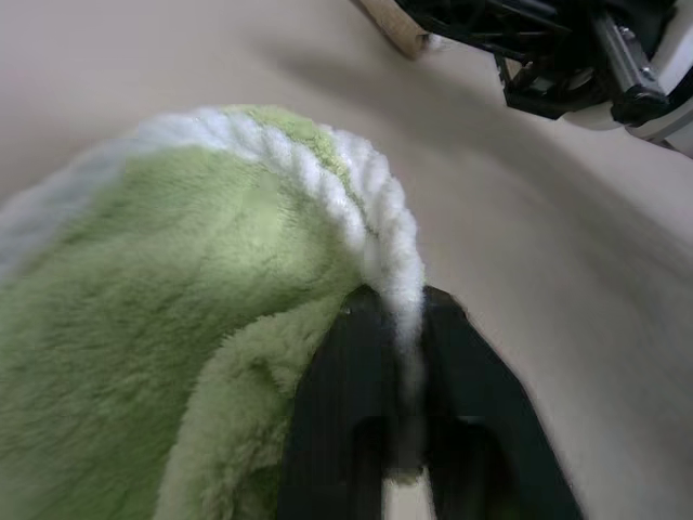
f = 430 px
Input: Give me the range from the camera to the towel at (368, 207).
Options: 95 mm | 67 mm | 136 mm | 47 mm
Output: 95 mm
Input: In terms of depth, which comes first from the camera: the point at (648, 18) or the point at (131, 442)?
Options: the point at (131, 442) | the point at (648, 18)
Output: the point at (131, 442)
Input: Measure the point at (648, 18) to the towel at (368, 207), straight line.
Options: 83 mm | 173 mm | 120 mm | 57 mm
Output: 120 mm
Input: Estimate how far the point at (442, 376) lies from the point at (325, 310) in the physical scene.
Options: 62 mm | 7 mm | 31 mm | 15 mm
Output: 31 mm
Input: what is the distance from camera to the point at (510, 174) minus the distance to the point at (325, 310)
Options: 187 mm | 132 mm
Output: 187 mm
